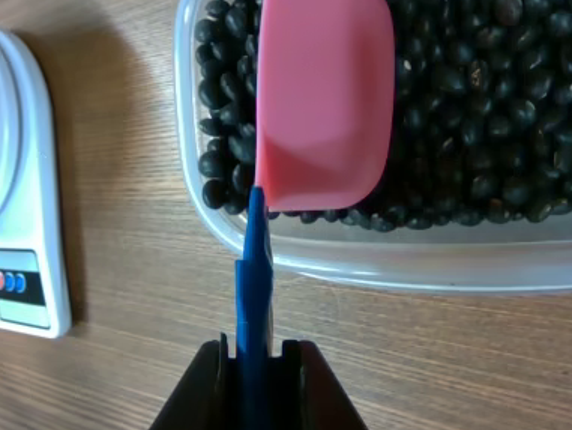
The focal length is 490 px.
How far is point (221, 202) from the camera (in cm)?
15.5
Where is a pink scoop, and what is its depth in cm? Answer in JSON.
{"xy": [325, 53], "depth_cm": 12.7}
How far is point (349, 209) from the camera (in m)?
0.15
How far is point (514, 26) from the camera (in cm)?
14.9
